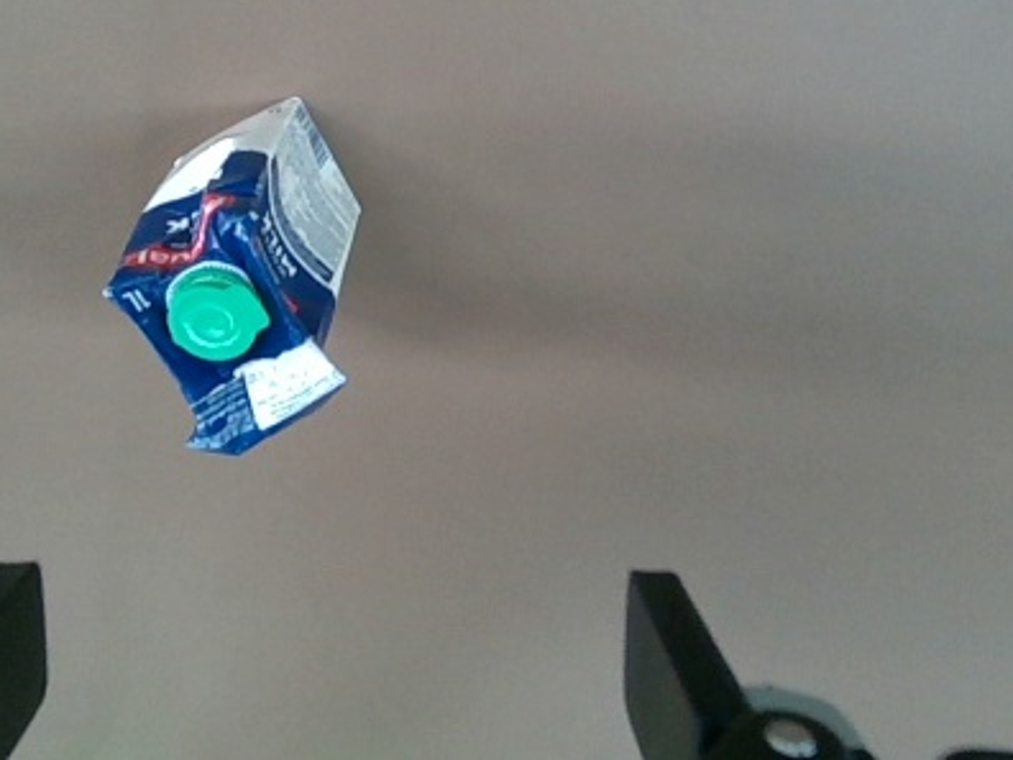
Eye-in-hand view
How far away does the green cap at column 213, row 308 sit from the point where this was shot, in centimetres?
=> About 34.5 cm.
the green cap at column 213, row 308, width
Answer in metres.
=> About 0.034 m.
